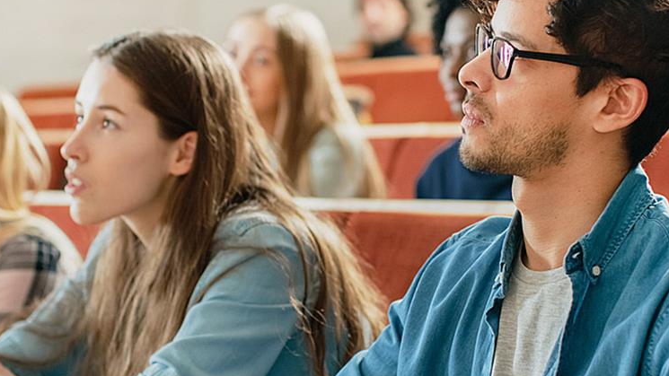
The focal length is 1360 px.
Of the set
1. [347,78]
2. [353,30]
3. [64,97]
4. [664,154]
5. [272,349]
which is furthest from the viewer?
[353,30]

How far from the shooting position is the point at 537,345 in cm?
138

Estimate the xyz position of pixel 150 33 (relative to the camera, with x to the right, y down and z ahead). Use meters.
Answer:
(-0.27, -0.22, 1.98)

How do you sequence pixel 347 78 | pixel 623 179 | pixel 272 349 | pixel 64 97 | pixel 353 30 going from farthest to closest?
pixel 353 30, pixel 64 97, pixel 347 78, pixel 272 349, pixel 623 179

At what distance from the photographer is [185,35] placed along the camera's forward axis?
2005 mm

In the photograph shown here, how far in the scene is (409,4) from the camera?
6760 mm

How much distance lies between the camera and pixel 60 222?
8.78ft

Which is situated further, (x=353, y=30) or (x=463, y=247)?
(x=353, y=30)

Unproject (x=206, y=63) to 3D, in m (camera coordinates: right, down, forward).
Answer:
(-0.18, -0.18, 1.97)

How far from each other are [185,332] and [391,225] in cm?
44

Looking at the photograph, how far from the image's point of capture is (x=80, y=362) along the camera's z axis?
6.81ft

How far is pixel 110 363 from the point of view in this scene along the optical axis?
1.99 m

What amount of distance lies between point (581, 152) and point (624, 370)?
0.82 ft

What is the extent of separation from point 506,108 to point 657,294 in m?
0.26

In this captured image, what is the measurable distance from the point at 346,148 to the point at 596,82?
206 centimetres

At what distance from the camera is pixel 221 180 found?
1958mm

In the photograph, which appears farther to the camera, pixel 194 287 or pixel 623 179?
pixel 194 287

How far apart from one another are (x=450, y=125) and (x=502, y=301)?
7.79 feet

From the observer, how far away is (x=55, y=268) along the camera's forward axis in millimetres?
2297

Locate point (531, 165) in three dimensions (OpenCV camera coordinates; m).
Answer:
(0.20, -0.02, 1.39)

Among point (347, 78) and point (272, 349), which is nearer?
point (272, 349)

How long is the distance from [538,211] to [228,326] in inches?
20.6

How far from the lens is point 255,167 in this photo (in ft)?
6.63
